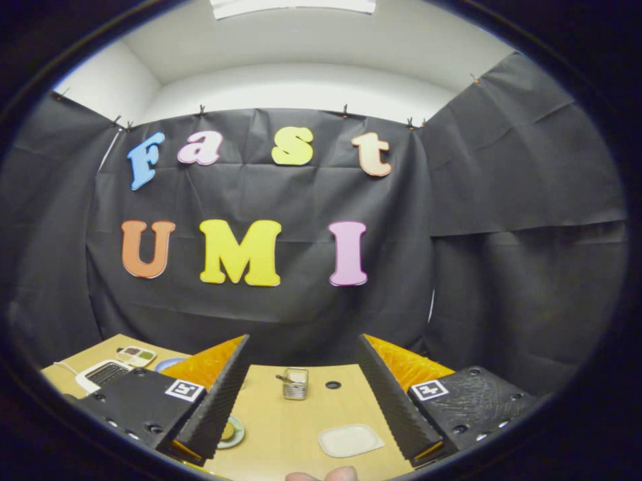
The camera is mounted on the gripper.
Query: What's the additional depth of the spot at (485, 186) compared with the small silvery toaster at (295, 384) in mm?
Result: 108
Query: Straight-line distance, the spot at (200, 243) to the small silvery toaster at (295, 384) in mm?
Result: 764
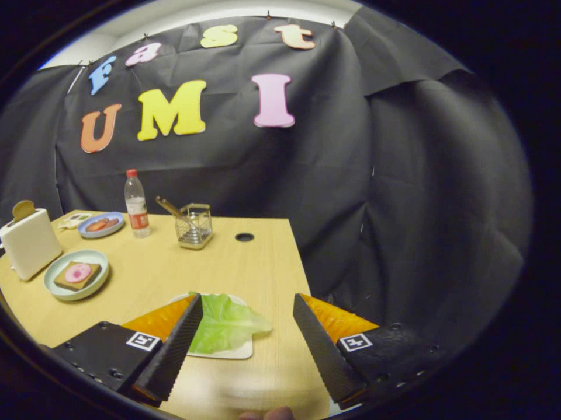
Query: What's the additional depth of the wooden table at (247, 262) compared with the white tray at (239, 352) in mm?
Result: 244
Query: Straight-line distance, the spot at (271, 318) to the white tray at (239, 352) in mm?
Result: 92
